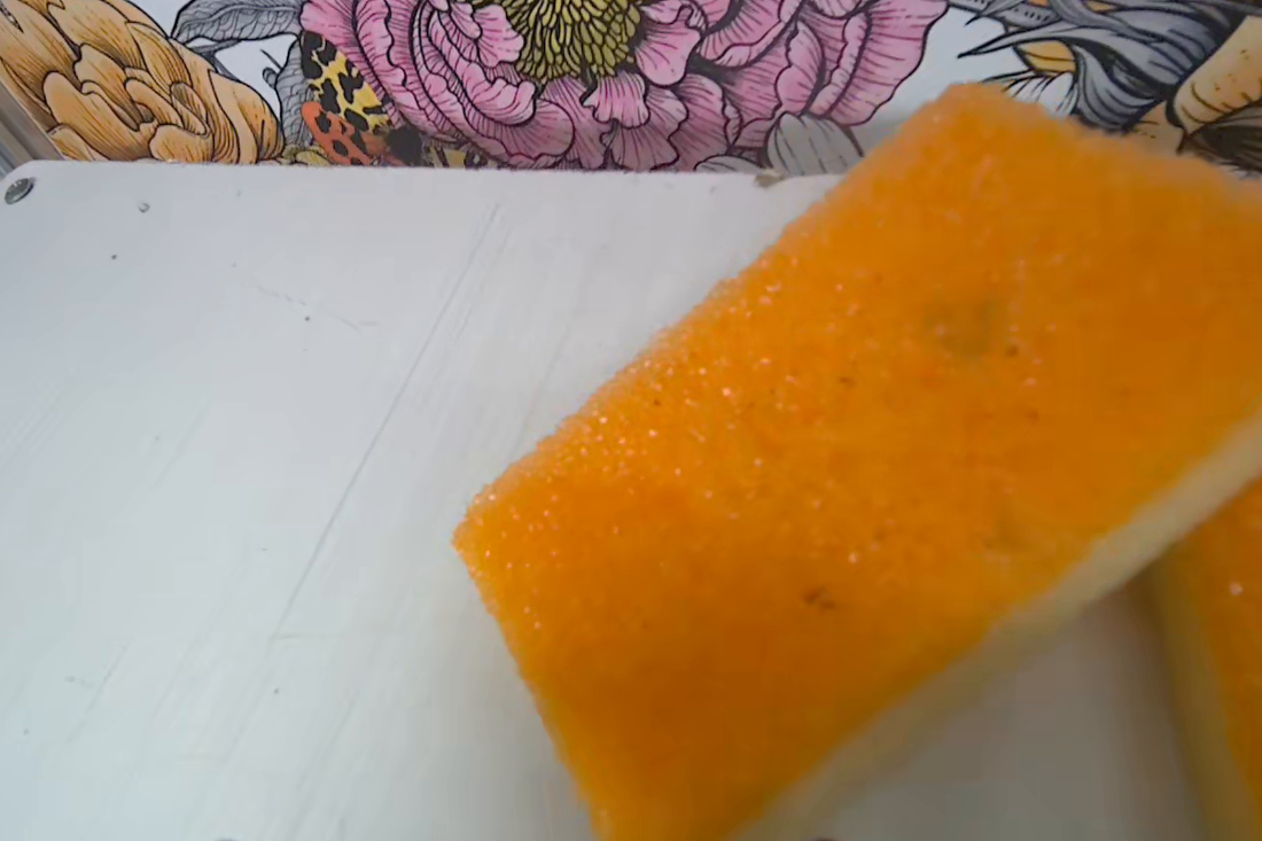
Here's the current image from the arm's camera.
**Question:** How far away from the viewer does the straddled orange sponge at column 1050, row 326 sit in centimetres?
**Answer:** 11.1 centimetres

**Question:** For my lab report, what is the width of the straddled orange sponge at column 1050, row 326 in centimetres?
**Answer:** 7.1 centimetres

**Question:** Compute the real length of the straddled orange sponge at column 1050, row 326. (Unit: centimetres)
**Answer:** 11.9 centimetres

